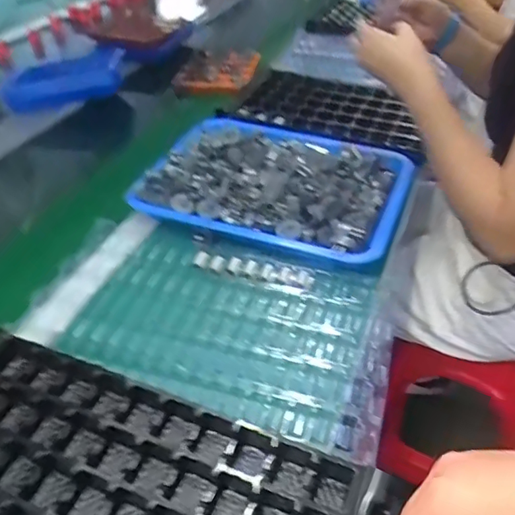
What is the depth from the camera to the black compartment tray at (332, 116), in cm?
86.3
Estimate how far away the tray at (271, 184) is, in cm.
70.4
